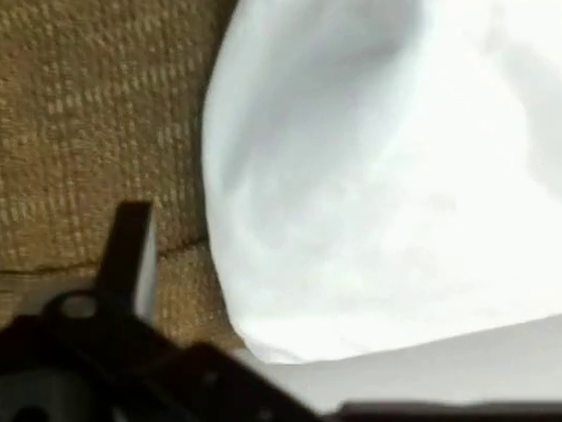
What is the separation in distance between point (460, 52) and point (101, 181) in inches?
5.18

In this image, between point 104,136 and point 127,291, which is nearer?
point 127,291

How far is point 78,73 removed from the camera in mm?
269

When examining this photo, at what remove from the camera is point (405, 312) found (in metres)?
0.319

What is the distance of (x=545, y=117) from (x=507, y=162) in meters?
0.021

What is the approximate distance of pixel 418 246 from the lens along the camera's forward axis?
296mm

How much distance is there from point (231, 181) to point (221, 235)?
0.070ft

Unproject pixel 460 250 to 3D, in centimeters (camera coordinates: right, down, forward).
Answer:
(6.7, 1.4, 30.3)

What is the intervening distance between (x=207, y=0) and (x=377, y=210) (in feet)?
0.316

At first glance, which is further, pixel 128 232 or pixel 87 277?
pixel 87 277

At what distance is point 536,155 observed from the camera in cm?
29.2

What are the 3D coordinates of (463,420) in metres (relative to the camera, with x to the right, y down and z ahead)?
(0.022, 0.025, 0.098)

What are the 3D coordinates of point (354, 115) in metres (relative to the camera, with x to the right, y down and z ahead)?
(0.024, -0.032, 0.259)

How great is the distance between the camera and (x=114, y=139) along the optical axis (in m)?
0.275

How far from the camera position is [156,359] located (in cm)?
9.7

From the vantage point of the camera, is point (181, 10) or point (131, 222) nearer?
point (131, 222)

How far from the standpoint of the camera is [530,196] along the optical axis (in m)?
0.300

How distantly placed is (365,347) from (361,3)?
14.3 cm

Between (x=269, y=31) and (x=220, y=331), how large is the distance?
124 millimetres

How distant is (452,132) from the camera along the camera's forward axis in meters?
0.269

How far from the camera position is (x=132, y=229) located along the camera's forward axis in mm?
140
